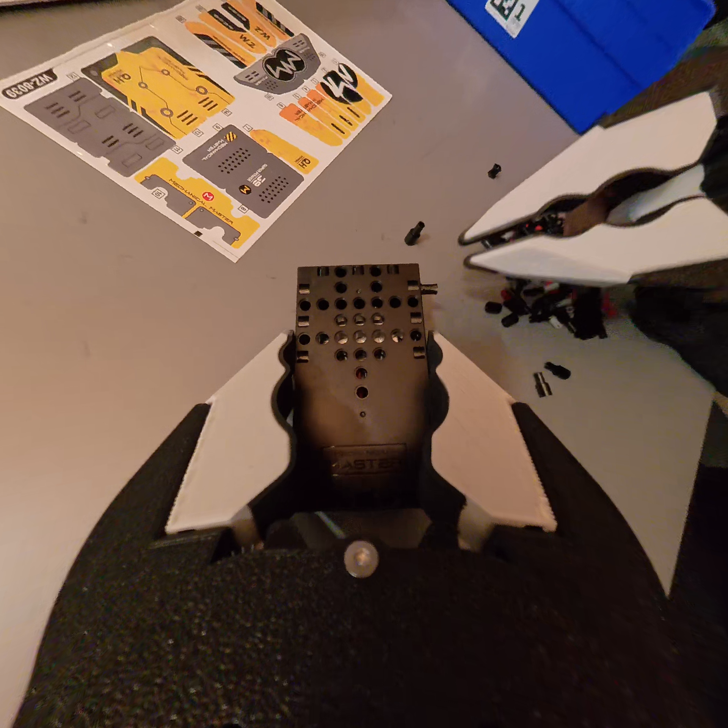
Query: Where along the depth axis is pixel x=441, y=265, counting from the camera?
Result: I'd estimate 20.3 cm.
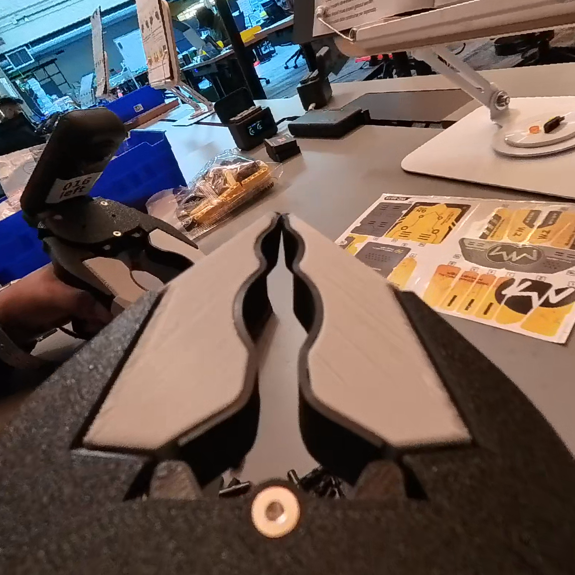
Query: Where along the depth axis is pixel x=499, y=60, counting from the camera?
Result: I'd estimate 261.5 cm.
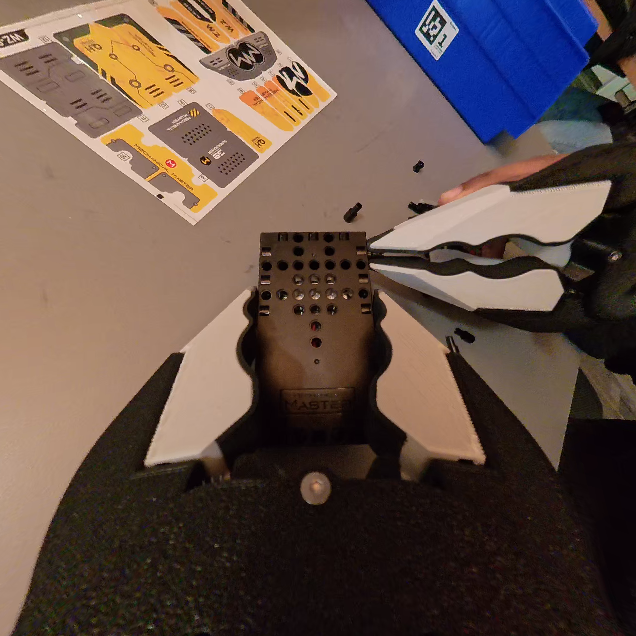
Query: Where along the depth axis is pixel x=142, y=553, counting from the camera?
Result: I'd estimate 4.3 cm.
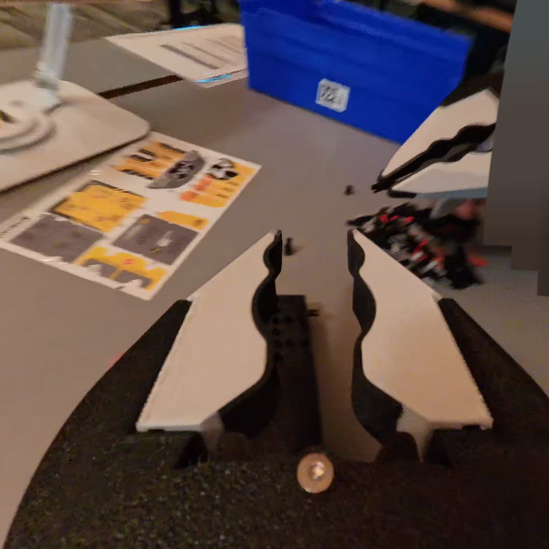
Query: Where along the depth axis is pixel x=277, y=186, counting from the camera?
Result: I'd estimate 33.2 cm.
